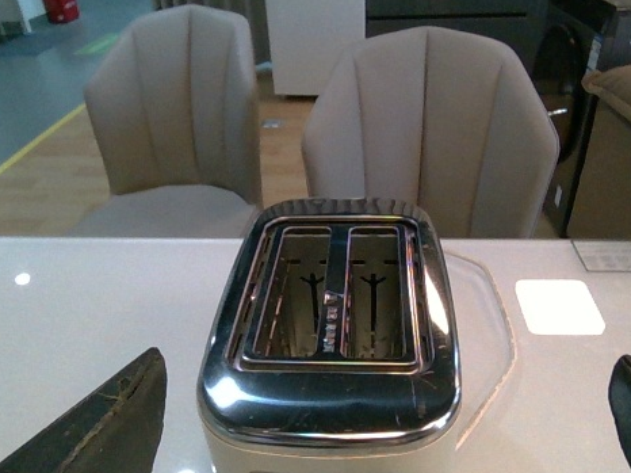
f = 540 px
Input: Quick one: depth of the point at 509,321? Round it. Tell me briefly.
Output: 24 inches, roughly.
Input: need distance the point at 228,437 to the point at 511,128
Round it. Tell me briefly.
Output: Around 37 inches.
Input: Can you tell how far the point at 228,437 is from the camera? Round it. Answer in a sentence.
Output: The point at 228,437 sits about 11 inches away.
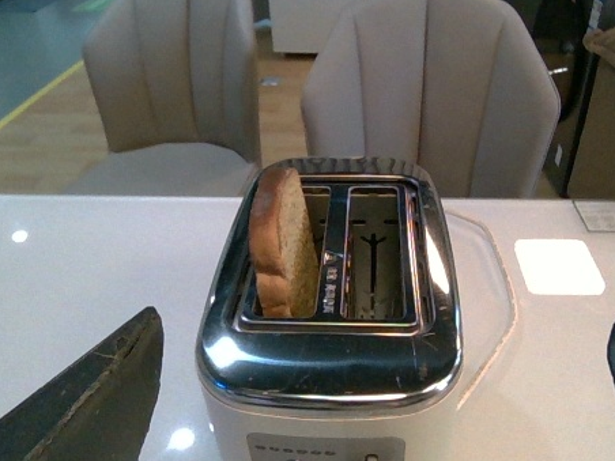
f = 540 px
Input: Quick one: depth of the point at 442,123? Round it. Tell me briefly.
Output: 44 inches, roughly.
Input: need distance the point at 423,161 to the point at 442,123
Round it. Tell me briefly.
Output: Around 4 inches.
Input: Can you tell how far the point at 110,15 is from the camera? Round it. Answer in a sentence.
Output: The point at 110,15 sits about 54 inches away.
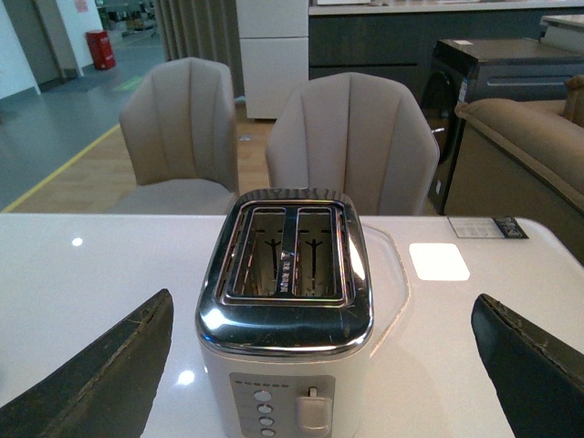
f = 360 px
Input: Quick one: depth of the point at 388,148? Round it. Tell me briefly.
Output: 44 inches, roughly.
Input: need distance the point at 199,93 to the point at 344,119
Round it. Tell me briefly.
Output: Around 23 inches.
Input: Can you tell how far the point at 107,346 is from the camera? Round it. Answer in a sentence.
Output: The point at 107,346 sits about 3 inches away.
